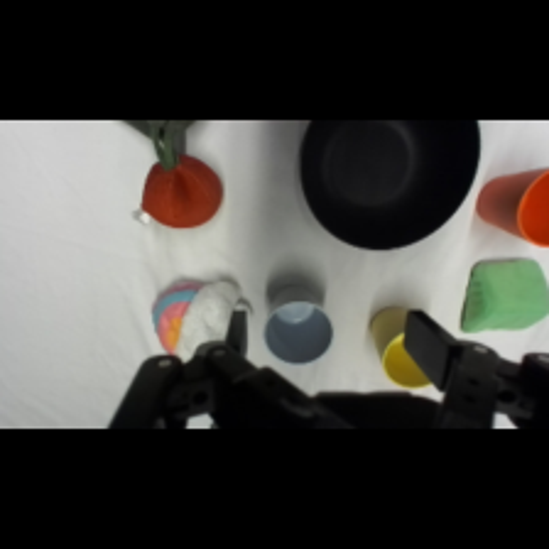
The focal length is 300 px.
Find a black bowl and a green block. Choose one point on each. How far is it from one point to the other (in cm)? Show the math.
Black bowl: at (373, 185), depth ≈ 35.8 cm
Green block: at (513, 295), depth ≈ 35.8 cm
Offset across the image ≈ 21.5 cm
Depth offset = 35.8 - 35.8 = 0.0 cm
Distance = √(offset across the image² + depth offset²) = √(21.5² + 0.0²) = 21.5 cm
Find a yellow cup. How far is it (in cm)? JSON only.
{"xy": [388, 329], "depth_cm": 35.4}
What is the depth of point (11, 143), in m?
0.354
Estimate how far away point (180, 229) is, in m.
0.382
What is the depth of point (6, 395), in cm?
46.5
